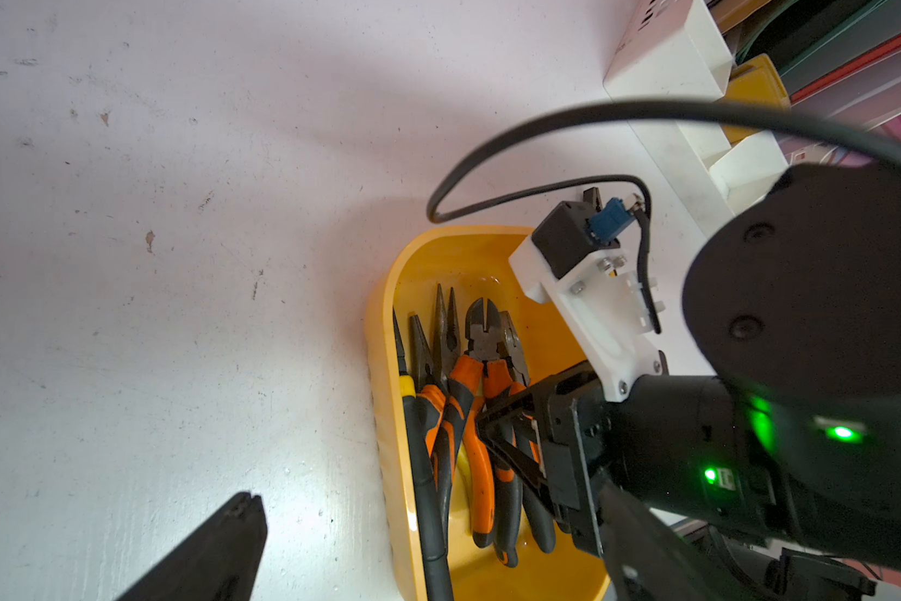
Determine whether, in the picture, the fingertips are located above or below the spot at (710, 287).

below

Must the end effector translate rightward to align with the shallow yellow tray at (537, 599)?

yes

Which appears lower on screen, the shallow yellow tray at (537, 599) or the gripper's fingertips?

the shallow yellow tray at (537, 599)

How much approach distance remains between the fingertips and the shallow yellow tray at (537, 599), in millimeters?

75mm

